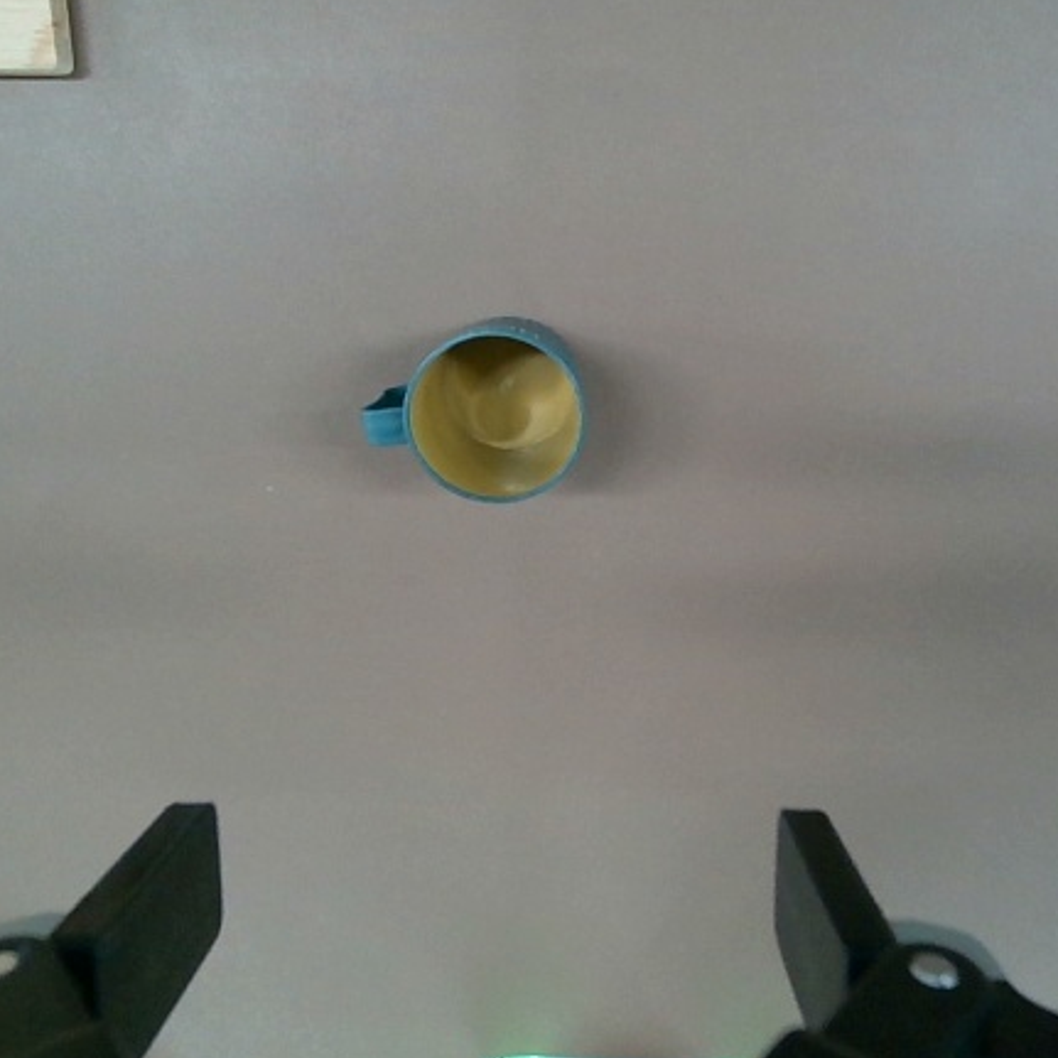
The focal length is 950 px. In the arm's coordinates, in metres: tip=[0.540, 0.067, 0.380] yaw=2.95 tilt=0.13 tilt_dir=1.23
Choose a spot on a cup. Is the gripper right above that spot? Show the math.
Cup: pixel (492, 413)
Spot straight below the gripper: (555, 442)
Gap right in the image ≈ -0.035 m
Gap up in the image ≈ 0.009 m
Image right, in the arm's axes = (cos(yaw), sin(yaw)) = (cos(2.95), sin(2.95)) = (-0.982, 0.190)
Image up, in the arm's axes = (-sin(yaw), cos(yaw)) = (-0.190, -0.982)
Move = gap right * image right + gap up * image up = -0.035 * (-0.982, 0.190) + 0.009 * (-0.190, -0.982) = (0.033, -0.015) m
New position = tip + move = (0.540, 0.067) + (0.033, -0.015) = (0.573, 0.052) m
Distance to move = sqrt(0.033^2 + (-0.015)^2) = 0.036 m
Lined up (within 0.02 m)? 0.036 >= 0.02, so no
